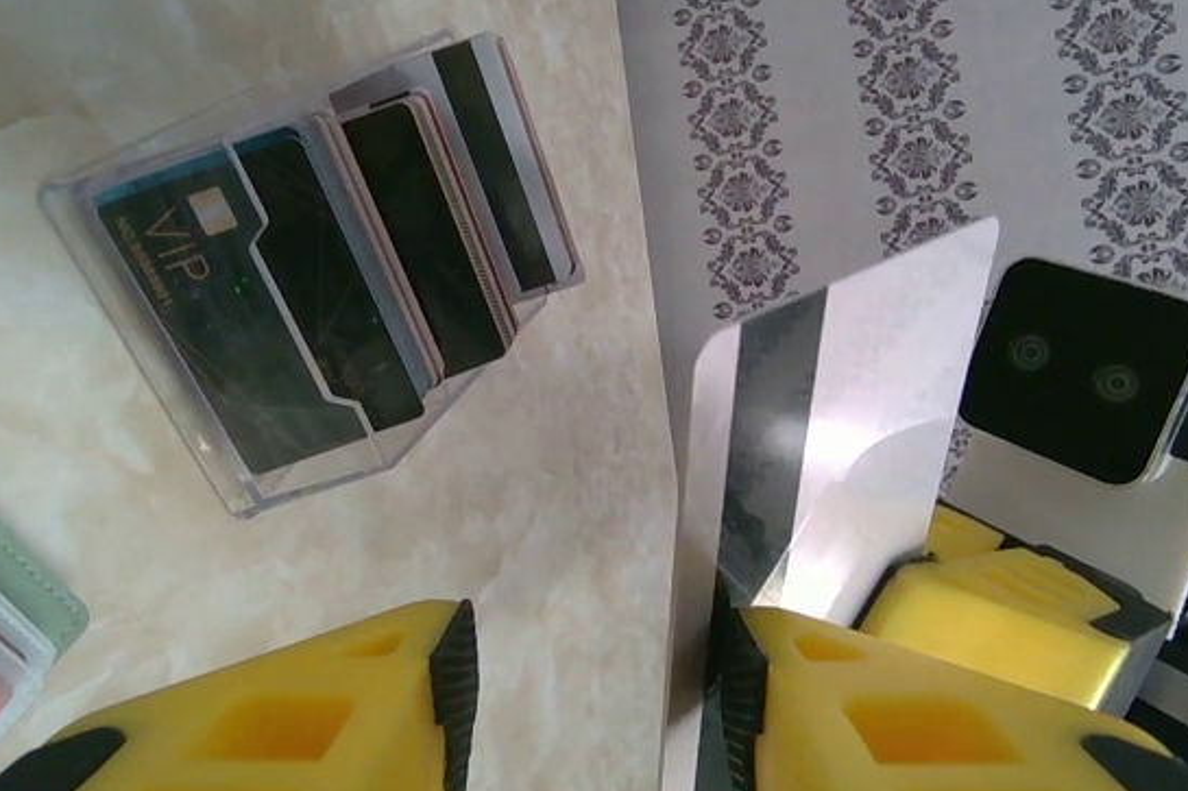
Tell me how wide the frontmost dark card at 184,225 is. [cm] No need to be exact. Reply in plain English.
=> Somewhere near 5 cm.
real length of the frontmost dark card at 184,225 (cm)? No need to be exact. Reply in plain English.
=> close to 9 cm
So how far away from us is the frontmost dark card at 184,225 in this picture (cm)? No need to be exact. Reply in plain English.
=> Close to 21 cm.
